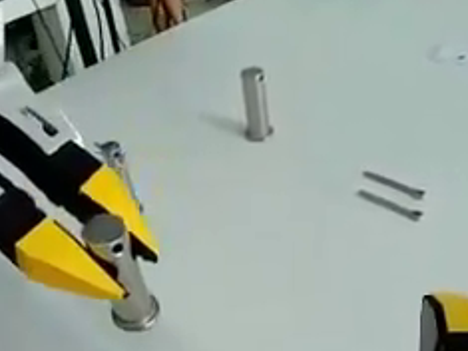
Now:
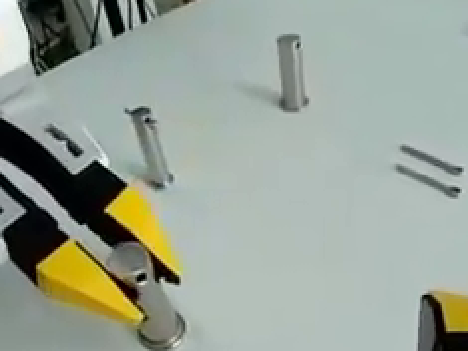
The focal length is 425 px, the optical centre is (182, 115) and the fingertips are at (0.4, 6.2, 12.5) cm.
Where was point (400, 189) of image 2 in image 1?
[365, 214]
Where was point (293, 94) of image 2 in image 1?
[258, 125]
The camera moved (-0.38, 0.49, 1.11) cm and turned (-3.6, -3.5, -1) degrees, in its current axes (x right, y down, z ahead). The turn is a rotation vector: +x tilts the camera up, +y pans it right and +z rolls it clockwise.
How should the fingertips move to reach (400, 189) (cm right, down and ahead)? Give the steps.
In image 1: (365, 214)
Lens distortion: too large to triangulate
Estimated depth ≈ 25.4 cm
Right of the camera ≈ 14.5 cm
Down from the camera ≈ 4.9 cm
From the fingertips = (right, down, depth) - fingertips = (14.5, 4.9, 25.4) - (0.4, 6.2, 12.5) = (14.1, -1.3, 12.9) cm
Would closing now pinch that exact spot? no
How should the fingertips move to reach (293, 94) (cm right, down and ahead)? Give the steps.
In image 1: (258, 125)
Lens distortion: small
With the camera's turn undone = (258, 125) rotated by (3.6, 3.5, 1) degrees = (285, 100)
Disparity in x = 285 - 293 = -8 px, too small to triangulate
Estimated depth ≈ 35.7 cm
Right of the camera ≈ 9.6 cm
Down from the camera ≈ -1.8 cm
From the fingertips = (right, down, depth) - fingertips = (9.6, -1.8, 35.7) - (0.4, 6.2, 12.5) = (9.2, -8.0, 23.2) cm
Would closing now pinch that exact spot? no
